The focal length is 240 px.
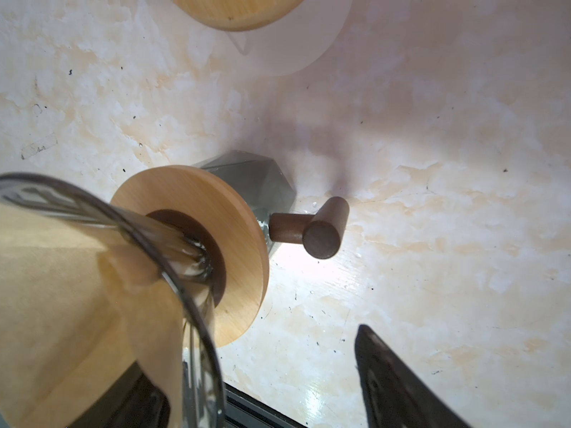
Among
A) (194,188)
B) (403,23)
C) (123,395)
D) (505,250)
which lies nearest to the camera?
(123,395)

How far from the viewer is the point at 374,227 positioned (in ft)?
0.69

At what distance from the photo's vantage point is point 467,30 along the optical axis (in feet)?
0.53

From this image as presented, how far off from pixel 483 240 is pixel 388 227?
6.5 cm

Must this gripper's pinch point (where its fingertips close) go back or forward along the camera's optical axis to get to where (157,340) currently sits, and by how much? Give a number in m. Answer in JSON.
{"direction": "back", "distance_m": 0.035}

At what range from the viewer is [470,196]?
189 millimetres

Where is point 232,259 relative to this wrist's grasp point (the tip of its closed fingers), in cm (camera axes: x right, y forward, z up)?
(-1.8, 2.3, 2.5)

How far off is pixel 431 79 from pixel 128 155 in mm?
277

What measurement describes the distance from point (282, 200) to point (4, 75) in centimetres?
35.0

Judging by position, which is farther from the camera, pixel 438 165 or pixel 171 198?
pixel 438 165

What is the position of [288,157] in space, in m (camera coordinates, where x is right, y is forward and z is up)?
(0.001, 0.207, 0.046)

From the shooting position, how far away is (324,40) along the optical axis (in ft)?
0.58

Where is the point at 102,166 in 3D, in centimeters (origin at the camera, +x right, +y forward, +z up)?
(-20.3, 24.8, 4.9)

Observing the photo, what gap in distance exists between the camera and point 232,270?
0.396 feet

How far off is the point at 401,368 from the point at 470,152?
16.6cm

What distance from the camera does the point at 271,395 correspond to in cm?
28.3

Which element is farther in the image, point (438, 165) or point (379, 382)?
point (438, 165)

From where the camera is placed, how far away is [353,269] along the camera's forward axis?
222 mm

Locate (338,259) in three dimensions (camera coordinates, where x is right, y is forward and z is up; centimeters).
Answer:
(4.6, 22.2, -3.7)

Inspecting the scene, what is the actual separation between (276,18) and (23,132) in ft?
1.15

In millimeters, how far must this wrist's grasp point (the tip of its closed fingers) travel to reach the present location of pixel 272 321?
170

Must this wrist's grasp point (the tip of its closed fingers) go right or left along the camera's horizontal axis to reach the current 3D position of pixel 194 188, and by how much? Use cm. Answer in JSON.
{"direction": "left", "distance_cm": 3.5}

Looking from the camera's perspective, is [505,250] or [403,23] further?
[505,250]

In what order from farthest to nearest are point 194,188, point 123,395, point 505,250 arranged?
point 505,250
point 194,188
point 123,395

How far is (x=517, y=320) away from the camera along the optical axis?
0.21 meters

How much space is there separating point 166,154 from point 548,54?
11.53 inches

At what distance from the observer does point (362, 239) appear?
0.700ft
